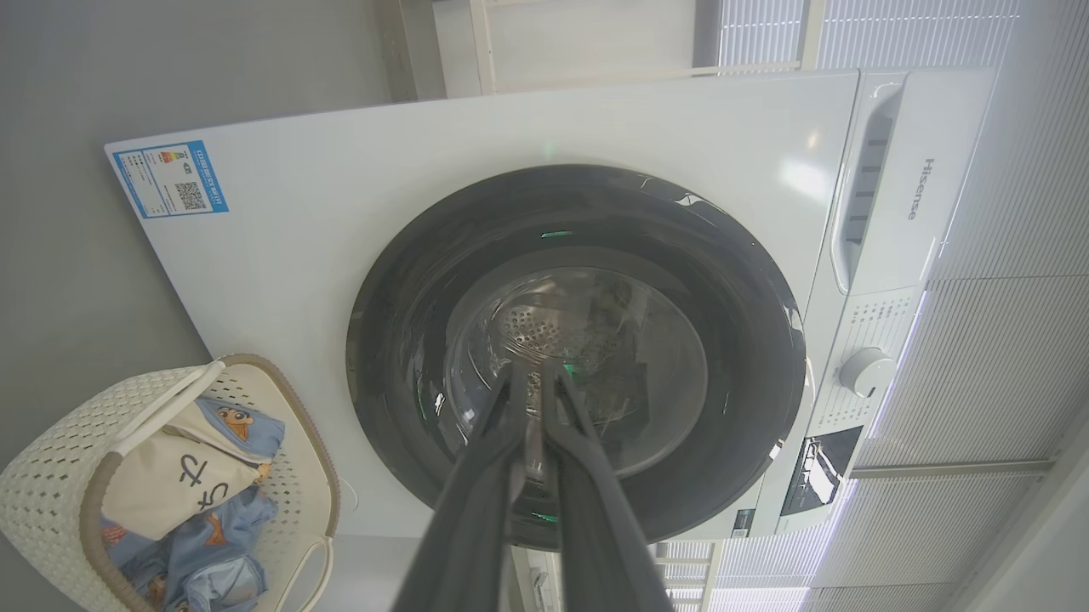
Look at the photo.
What should the robot do to move the knob at pixel <867, 371> to where the door at pixel <723, 280> is? Give the distances along the camera's left/right, up/down and forward/back. A rough figure will do.
Answer: Left 199mm, up 94mm and back 75mm.
With fingers that open to 130mm, is the knob narrow enough for the gripper to close around it? Reply YES or NO.
Answer: YES.
